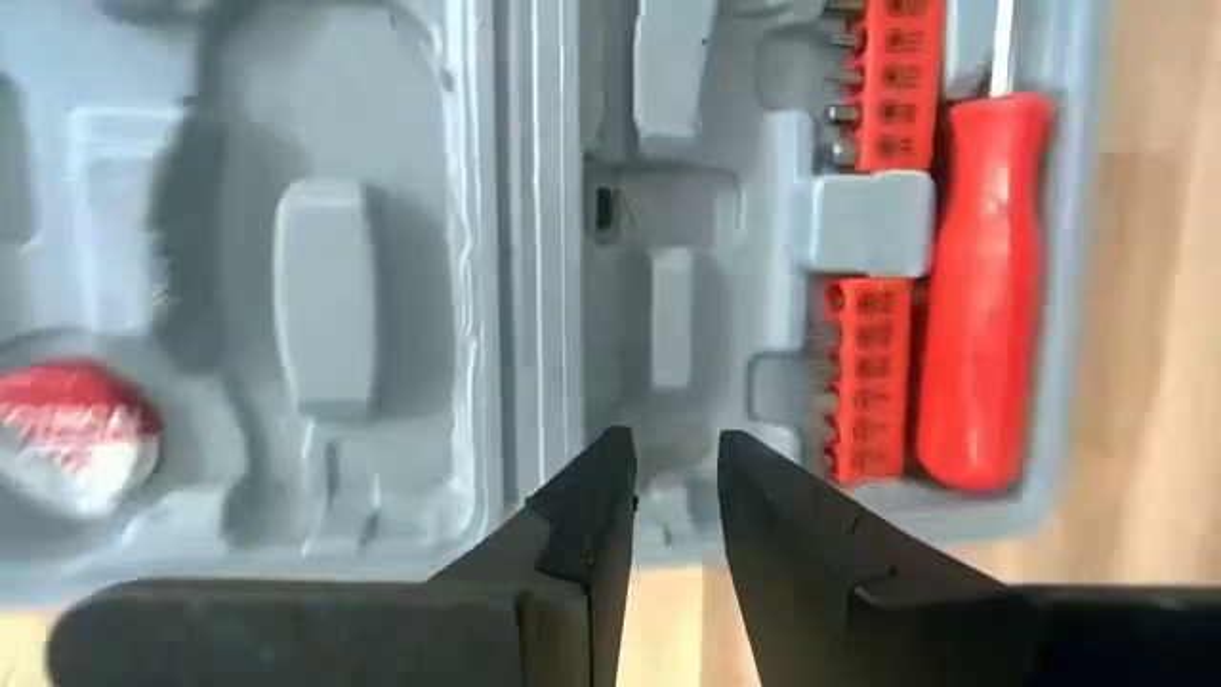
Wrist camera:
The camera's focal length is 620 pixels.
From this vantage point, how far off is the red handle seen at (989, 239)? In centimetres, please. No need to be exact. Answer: 13 centimetres.
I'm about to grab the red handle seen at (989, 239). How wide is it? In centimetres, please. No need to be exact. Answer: 2 centimetres.
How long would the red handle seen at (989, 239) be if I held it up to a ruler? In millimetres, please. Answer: 86 millimetres.
